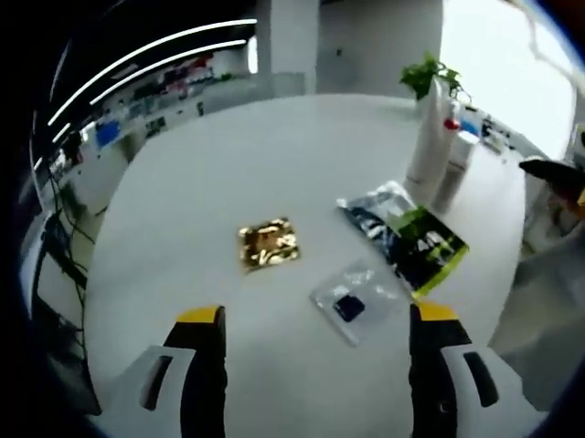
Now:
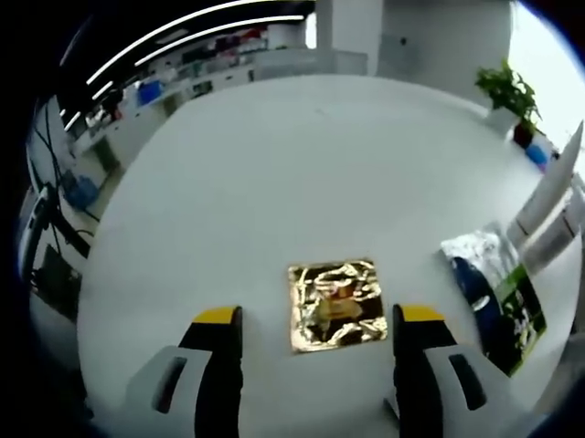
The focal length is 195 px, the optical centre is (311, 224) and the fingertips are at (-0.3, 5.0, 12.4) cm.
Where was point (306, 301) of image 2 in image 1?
[249, 244]
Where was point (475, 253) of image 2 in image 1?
[368, 203]
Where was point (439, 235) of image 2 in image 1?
[340, 198]
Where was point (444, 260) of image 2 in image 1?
[344, 211]
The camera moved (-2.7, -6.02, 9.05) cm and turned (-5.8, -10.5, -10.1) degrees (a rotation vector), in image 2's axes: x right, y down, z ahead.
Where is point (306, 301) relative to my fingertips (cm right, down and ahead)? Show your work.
In image 1: (249, 244)
Lens distortion: small
Without the rotation = (249, 244) rotated by (5.8, 10.5, 10.1) degrees = (286, 216)
Shift in y = 216 - 301 = -85 px
Pixels from centre = 216 - 224 = -8 px
Depth = (focal length * move down - pixels from centre * move ahead) / shift = (195 * (-6.02) - (-8) * 9.05) / (-85) = (-1173.9 - (-72.4)) / (-85) = -1101.5 / (-85) = 13.0 cm
Right of the camera ~ -0.4 cm
Down from the camera ~ 5.4 cm
From the fingertips = (right, down, depth) - fingertips = (-0.4, 5.4, 13.0) - (-0.3, 5.0, 12.4) = (-0.1, 0.4, 0.6) cm
Would the fingertips close on that exact spot? yes
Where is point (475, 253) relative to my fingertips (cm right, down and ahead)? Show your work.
In image 1: (368, 203)
Lens distortion: too large to triangulate
Depth ~ 13.7 cm
Right of the camera ~ 16.0 cm
Down from the camera ~ 2.8 cm
From the fingertips = (right, down, depth) - fingertips = (16.0, 2.8, 13.7) - (-0.3, 5.0, 12.4) = (16.3, -2.2, 1.3) cm
Would the fingertips close on that exact spot? no
